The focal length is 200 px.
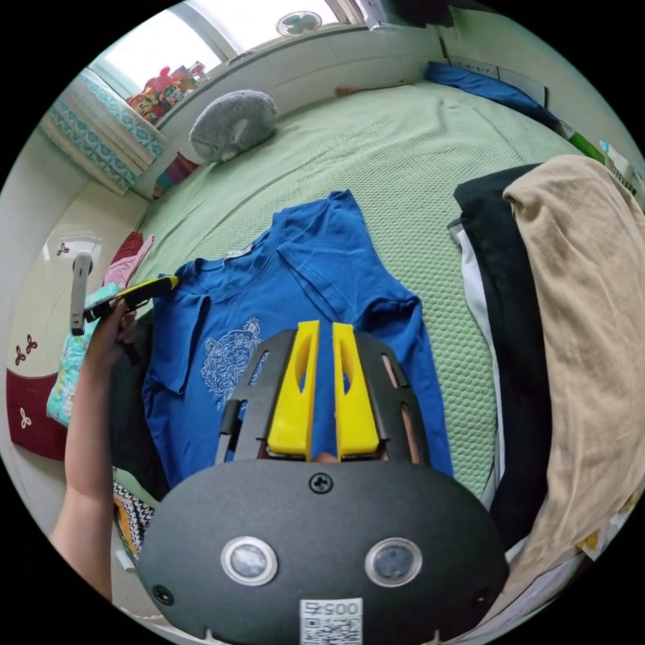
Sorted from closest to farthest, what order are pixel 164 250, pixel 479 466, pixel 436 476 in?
pixel 436 476, pixel 479 466, pixel 164 250

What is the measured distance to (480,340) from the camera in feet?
0.550

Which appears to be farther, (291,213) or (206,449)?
(291,213)

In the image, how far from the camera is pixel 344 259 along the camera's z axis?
0.258 meters

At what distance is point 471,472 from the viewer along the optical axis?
13.3 centimetres

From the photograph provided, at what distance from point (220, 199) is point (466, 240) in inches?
27.24

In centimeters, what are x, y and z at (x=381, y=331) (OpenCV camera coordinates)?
(6.2, 0.9, 20.5)

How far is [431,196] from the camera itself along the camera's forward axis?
24.6 cm

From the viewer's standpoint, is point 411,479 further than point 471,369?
No

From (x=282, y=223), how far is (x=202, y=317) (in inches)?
8.85

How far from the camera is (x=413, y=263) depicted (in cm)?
22.6

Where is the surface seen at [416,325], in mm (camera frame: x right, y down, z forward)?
(91, 2, 183)

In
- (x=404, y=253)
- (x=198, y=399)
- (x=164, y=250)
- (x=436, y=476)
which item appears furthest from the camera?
(x=164, y=250)

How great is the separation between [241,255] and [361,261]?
9.24 inches

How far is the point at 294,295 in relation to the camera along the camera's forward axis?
27.4cm

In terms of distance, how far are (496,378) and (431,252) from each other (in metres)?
0.164

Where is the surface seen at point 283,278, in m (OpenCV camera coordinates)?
(-0.058, -0.066, 0.293)

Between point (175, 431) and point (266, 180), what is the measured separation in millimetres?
635

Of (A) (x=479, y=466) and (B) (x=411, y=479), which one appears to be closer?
(B) (x=411, y=479)

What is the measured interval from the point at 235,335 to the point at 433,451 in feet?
0.984

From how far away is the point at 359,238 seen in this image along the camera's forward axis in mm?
255

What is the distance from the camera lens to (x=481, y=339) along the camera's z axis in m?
0.167

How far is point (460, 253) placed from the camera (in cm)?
20.3
